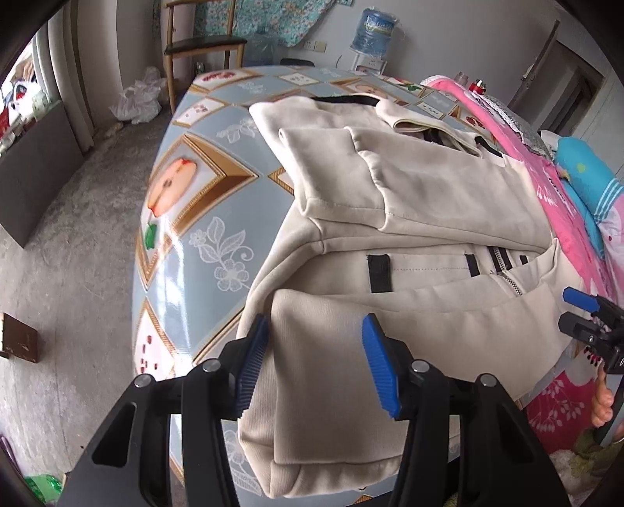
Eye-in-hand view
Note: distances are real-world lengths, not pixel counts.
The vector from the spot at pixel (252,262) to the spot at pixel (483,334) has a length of 17.7 cm.
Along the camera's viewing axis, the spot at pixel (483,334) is 14.2 cm out.
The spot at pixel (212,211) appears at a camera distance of 17.0 cm.
